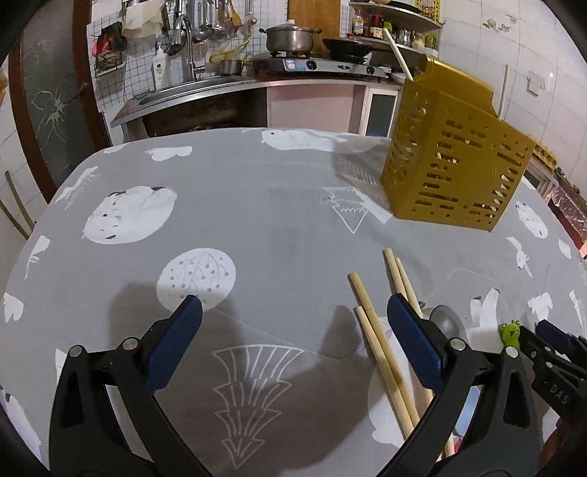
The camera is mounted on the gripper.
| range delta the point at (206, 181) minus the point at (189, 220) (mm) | 42 |
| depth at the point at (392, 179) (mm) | 223 |
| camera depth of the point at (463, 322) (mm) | 131 |
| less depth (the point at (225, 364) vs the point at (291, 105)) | point at (225, 364) |
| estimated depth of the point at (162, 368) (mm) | 64 |
